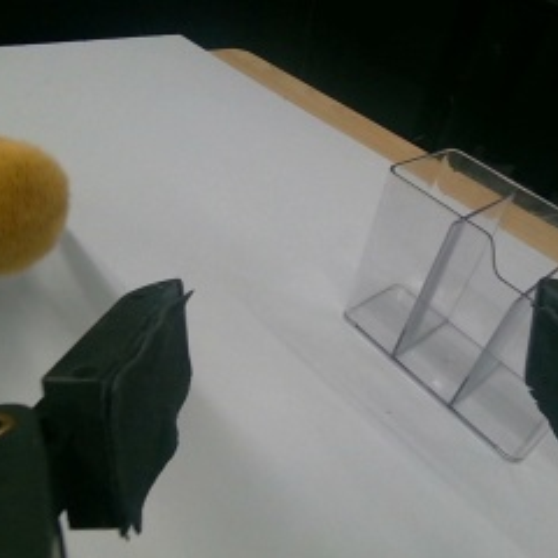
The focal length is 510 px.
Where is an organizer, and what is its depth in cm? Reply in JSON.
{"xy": [468, 238], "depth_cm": 22.3}
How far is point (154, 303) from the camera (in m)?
0.085
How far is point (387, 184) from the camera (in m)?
0.245
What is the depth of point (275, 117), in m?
0.503
